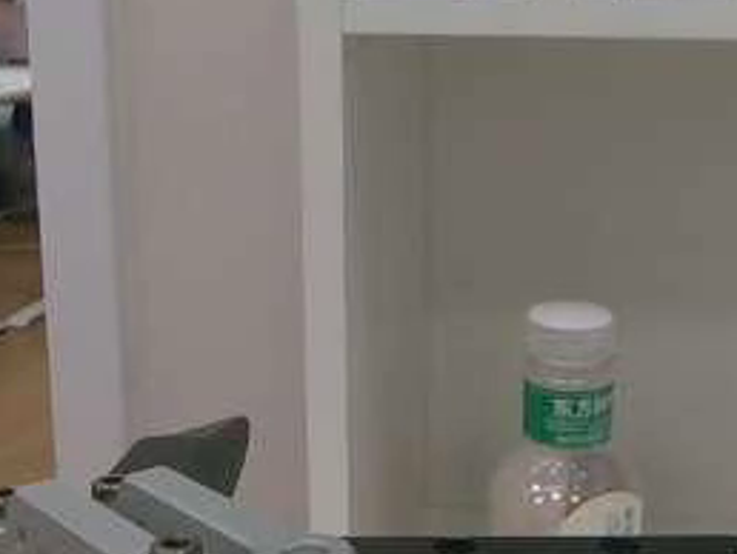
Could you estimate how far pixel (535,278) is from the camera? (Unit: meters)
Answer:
Maybe 0.708 meters.
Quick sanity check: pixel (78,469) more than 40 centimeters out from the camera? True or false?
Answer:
True
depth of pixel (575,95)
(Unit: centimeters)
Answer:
Roughly 67.1 centimeters.
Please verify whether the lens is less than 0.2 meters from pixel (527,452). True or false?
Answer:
False
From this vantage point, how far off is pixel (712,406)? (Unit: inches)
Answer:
About 27.8 inches from the camera.
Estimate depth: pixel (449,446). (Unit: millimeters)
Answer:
Pixel (449,446) sits about 750 millimeters away.
